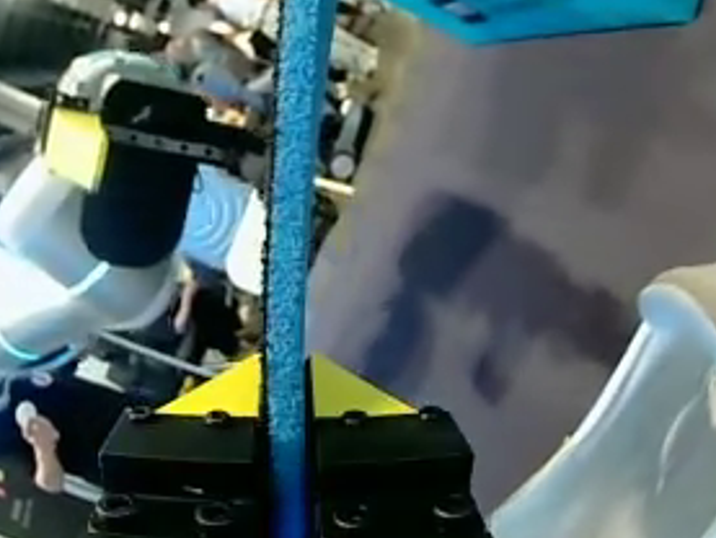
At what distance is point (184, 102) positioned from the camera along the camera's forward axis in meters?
0.29

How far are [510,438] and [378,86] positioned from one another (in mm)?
3564

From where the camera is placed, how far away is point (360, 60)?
382.1 cm

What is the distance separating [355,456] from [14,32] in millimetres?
7310

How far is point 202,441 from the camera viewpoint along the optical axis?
83 mm

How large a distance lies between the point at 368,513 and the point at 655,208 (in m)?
0.29

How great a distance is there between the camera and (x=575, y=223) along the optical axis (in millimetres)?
369

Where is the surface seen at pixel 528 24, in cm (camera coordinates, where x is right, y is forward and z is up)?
(16.5, 45.2, 21.8)

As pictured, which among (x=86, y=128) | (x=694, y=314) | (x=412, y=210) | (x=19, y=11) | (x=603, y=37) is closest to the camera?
(x=694, y=314)

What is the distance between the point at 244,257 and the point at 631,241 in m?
1.56

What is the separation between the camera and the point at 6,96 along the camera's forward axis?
5124mm

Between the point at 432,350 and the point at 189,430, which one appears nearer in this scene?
the point at 189,430

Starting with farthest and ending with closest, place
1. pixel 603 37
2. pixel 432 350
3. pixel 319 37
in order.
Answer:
pixel 432 350
pixel 603 37
pixel 319 37

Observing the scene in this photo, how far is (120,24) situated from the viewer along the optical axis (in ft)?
20.96

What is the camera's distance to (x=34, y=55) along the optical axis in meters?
5.84

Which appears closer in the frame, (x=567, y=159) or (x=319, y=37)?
(x=319, y=37)

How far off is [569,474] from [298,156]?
0.602ft

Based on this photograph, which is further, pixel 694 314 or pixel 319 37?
pixel 694 314

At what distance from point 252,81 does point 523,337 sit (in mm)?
3275

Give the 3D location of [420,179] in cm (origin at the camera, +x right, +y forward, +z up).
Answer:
(7.5, 64.7, 10.5)

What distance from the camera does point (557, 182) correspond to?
0.40 m

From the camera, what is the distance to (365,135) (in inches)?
137.72

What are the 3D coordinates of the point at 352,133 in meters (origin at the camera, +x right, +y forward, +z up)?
(-0.028, 3.478, 0.882)
